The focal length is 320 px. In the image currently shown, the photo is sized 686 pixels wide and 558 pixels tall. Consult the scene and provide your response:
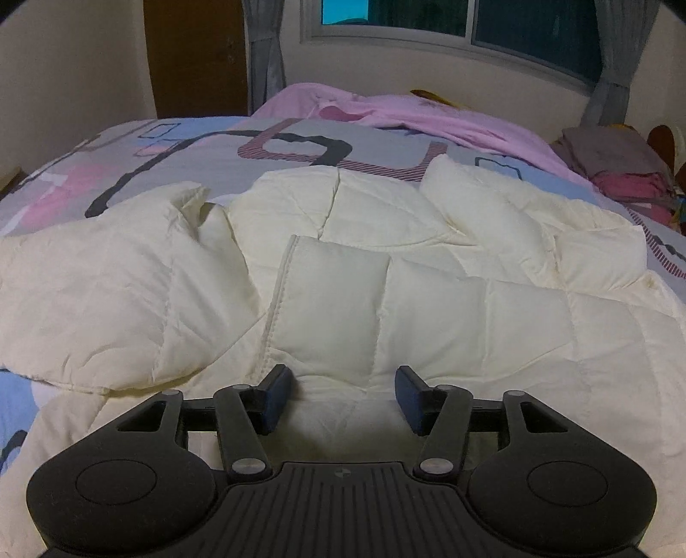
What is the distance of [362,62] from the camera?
4.351ft

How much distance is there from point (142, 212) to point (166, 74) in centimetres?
218.7

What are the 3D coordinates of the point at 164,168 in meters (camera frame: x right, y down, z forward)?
(-0.224, -0.159, 0.333)

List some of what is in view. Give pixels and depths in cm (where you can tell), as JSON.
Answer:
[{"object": "large cream-white quilted comforter", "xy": [386, 274], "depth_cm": 18.1}, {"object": "window", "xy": [428, 21]}, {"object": "pink blanket", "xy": [428, 115], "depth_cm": 52.2}]

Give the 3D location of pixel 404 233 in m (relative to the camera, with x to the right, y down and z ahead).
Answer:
(0.039, -0.041, 0.203)

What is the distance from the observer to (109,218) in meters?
0.207

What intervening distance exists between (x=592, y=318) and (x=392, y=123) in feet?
1.574

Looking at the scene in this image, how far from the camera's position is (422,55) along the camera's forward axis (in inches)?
48.50

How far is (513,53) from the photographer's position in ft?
3.568

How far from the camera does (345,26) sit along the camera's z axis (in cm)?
122.3

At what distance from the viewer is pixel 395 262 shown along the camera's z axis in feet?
0.617

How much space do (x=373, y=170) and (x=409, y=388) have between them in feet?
0.898

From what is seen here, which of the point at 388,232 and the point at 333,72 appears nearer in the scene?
the point at 388,232

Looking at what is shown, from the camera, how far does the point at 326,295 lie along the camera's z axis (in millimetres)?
171

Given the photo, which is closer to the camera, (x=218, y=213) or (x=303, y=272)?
(x=303, y=272)

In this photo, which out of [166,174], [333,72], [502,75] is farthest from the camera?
[333,72]

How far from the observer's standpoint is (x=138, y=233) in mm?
178

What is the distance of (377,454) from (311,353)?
5.6 cm
